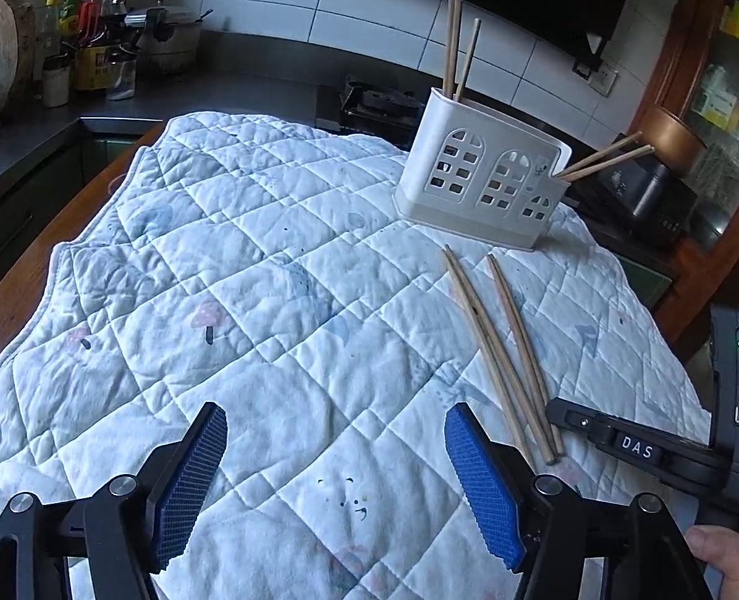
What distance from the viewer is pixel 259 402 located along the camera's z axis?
0.201 metres

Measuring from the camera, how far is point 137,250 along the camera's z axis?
0.261 metres

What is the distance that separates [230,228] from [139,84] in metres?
0.688

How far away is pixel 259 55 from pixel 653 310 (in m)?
1.408

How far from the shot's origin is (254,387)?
0.207m

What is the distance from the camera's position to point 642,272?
0.866m

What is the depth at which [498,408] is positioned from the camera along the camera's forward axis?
0.830 ft

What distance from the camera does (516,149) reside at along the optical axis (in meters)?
0.358

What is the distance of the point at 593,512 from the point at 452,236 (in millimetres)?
371

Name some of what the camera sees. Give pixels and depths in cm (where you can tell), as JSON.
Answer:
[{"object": "wooden cabinet", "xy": [733, 65]}, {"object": "white quilted cloth", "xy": [208, 281], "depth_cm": 26.0}]

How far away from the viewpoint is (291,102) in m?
0.737

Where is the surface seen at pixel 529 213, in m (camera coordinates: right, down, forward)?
(0.194, -0.104, 0.422)

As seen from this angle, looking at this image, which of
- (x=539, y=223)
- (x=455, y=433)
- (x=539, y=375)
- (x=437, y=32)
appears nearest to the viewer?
(x=455, y=433)

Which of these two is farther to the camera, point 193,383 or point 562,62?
point 562,62

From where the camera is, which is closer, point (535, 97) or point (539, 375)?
point (539, 375)

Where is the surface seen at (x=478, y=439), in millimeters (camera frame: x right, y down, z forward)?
(31, 38, 98)

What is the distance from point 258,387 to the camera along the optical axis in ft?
0.681

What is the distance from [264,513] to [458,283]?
0.839ft
